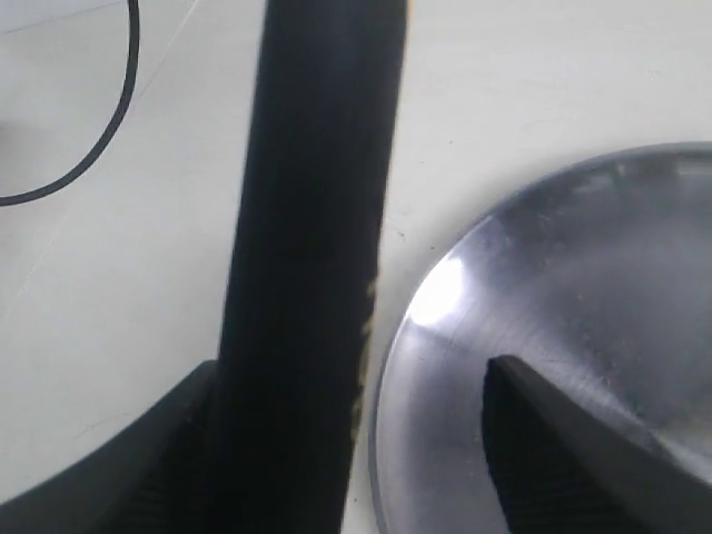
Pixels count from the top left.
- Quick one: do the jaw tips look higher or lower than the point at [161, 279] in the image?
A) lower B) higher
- A
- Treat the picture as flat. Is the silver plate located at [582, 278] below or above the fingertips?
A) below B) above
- B
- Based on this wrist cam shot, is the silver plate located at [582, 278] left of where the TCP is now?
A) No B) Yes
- A
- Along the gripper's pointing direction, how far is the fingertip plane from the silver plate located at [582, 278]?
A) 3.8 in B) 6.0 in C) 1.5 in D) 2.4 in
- A
